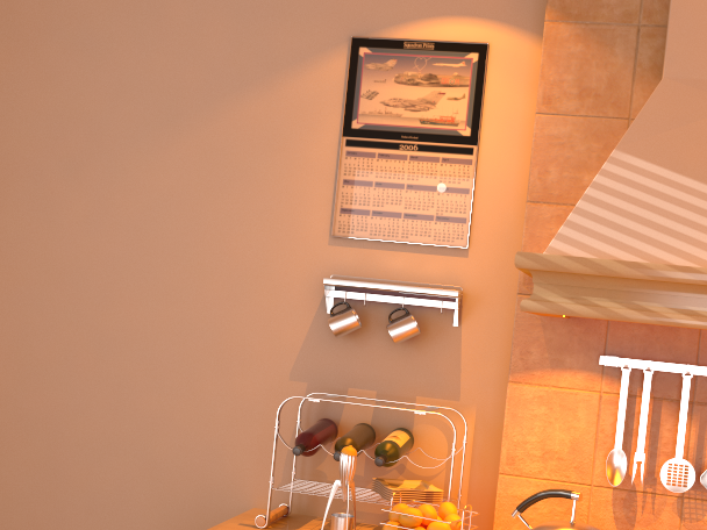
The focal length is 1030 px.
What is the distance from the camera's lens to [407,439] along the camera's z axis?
9.61 feet

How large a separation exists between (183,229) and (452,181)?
0.86 metres

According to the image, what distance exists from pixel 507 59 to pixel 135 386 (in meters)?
1.51

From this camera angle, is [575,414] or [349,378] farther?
[349,378]

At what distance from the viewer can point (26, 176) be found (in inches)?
134

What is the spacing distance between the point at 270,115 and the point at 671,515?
1.66 m

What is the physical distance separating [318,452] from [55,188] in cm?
120

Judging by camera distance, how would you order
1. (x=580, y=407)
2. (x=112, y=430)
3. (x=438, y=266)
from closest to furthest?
(x=580, y=407) → (x=438, y=266) → (x=112, y=430)

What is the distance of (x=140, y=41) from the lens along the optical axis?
3330mm

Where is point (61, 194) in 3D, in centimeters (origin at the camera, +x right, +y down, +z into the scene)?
(-93, -22, 337)

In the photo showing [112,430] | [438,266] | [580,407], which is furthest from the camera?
[112,430]

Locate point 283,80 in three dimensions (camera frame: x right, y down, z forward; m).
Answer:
(-0.21, -0.56, 3.20)

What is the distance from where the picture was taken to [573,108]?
282 cm

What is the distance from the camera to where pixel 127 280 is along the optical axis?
329 centimetres

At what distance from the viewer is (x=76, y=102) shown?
337 centimetres

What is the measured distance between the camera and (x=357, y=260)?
3104 mm

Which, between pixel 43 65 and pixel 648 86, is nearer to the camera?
pixel 648 86

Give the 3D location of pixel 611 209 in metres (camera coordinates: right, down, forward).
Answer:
(0.59, -0.13, 2.35)

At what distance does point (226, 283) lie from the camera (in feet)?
10.5

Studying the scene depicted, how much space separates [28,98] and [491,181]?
1.52 meters

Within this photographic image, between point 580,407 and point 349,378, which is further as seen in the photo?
point 349,378

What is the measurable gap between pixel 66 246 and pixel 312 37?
3.35 feet

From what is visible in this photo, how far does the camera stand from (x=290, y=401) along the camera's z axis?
3127 millimetres
